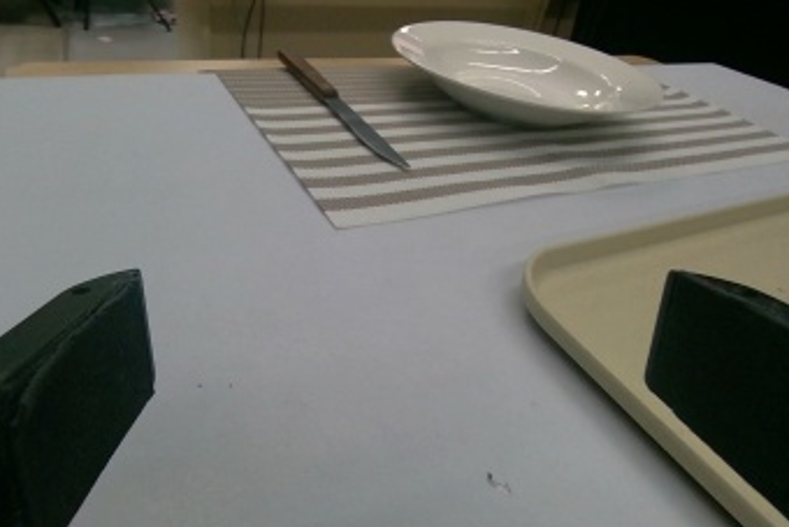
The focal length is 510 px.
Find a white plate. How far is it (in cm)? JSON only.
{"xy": [534, 80], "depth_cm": 44.5}
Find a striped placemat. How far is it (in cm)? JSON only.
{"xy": [483, 161], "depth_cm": 32.4}
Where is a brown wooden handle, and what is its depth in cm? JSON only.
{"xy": [307, 75], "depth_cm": 39.2}
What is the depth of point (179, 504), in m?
0.14
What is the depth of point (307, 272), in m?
0.21
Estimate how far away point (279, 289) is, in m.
0.21
